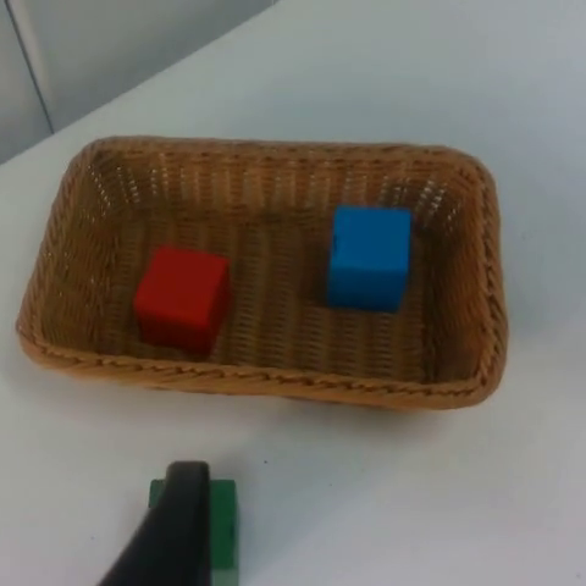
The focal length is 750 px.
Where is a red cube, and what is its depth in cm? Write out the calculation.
Position in the image: (183, 293)
Opposite edges: (171, 345), (192, 250)
Size in the image = sqrt((192 - 171)^2 + (345 - 250)^2) = 97 px
Actual size: about 6.5 cm
Depth = focal length * actual size / size in the image = 750 * 6.5 / 97 = 50.3 cm
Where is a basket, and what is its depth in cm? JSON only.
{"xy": [248, 202], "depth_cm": 55.8}
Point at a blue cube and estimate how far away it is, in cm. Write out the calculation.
Position in the image: (370, 244)
Opposite edges: (365, 310), (373, 207)
Size in the image = sqrt((373 - 365)^2 + (310 - 207)^2) = 103 px
Actual size: about 6.9 cm
Depth = focal length * actual size / size in the image = 750 * 6.9 / 103 = 50.2 cm
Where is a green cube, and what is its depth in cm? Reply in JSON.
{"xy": [224, 509], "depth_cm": 40.9}
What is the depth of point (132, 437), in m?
0.492
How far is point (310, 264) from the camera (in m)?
0.541
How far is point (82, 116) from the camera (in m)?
0.701
